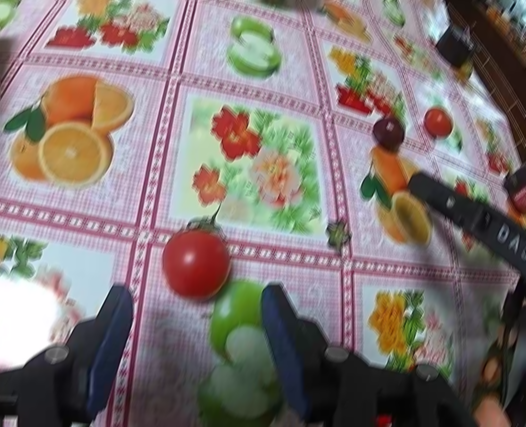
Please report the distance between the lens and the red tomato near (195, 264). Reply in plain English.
It's 13.8 cm away.

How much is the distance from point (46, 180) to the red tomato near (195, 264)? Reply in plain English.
They're about 9.7 cm apart.

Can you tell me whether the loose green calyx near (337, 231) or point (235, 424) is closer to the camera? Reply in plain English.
That's point (235, 424).

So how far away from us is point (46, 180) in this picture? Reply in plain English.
Point (46, 180) sits about 14.7 cm away.

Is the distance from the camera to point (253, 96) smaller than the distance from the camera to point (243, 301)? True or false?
false

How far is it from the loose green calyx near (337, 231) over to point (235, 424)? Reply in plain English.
Close to 12.6 cm.

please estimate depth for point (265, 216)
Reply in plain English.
I'd say 19.0 cm.

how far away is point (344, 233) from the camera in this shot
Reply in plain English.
About 20.0 cm.

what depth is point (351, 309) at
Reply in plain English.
The camera is 18.6 cm from point (351, 309).

